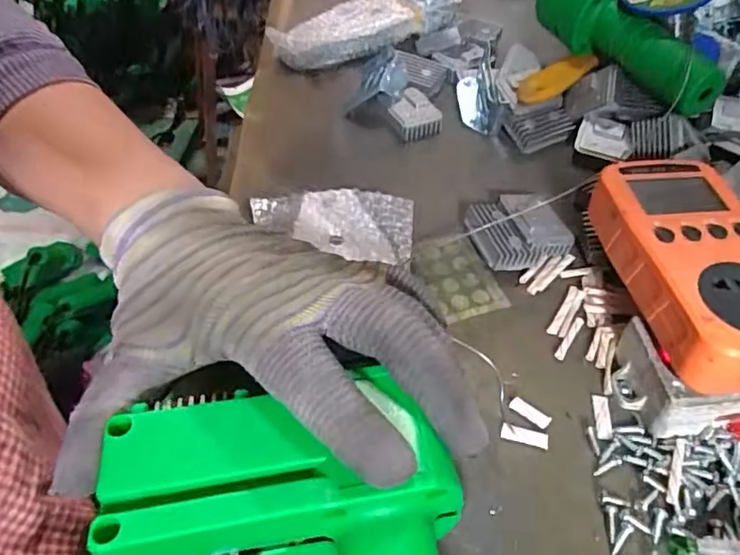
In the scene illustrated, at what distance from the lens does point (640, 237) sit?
0.856 feet

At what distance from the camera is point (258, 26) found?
31.79 inches

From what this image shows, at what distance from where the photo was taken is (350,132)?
420mm

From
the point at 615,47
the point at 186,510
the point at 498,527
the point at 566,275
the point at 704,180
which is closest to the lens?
the point at 186,510

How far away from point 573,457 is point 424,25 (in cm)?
36.9

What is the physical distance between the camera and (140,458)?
0.647 ft

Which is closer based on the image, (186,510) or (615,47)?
(186,510)

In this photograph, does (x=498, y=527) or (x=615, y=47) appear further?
(x=615, y=47)

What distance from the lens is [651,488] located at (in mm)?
245

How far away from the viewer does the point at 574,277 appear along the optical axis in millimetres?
326

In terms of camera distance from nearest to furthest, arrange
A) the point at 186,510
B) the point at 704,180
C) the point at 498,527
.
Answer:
1. the point at 186,510
2. the point at 498,527
3. the point at 704,180

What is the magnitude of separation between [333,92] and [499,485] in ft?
1.05

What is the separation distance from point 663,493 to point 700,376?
0.180 feet

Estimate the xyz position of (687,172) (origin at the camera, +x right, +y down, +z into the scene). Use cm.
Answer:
(17.1, -5.7, 29.2)

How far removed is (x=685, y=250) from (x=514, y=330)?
95 millimetres

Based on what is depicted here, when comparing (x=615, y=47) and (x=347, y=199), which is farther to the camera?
(x=615, y=47)

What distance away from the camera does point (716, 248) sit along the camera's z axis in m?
0.25

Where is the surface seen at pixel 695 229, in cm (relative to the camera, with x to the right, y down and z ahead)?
(15.6, -2.3, 25.9)

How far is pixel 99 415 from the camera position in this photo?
211 mm

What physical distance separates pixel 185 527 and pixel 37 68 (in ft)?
0.79

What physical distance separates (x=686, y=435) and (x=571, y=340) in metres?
0.07

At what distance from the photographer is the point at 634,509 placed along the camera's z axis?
0.788 ft

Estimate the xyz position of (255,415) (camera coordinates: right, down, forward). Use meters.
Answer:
(-0.038, 0.047, 0.205)
